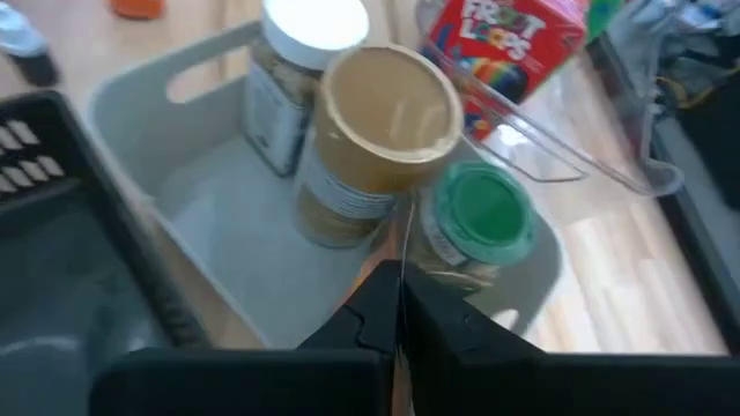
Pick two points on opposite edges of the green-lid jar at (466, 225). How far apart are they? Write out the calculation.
Real size ~ 3.9 cm
Opposite edges: (432, 185), (501, 266)
Size in the image = sqrt((501 - 432)**2 + (266 - 185)**2) = 106 px
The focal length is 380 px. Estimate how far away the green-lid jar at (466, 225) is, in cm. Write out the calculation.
Depth = focal length * real size / size in the image = 380 * 3.9 / 106 = 14.0 cm
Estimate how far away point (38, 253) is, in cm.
18.4
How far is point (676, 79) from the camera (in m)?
2.057
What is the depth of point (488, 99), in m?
0.244
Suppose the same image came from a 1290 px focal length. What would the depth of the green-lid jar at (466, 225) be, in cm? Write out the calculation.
Depth = focal length * real size / size in the image = 1290 * 3.9 / 106 = 47.5 cm
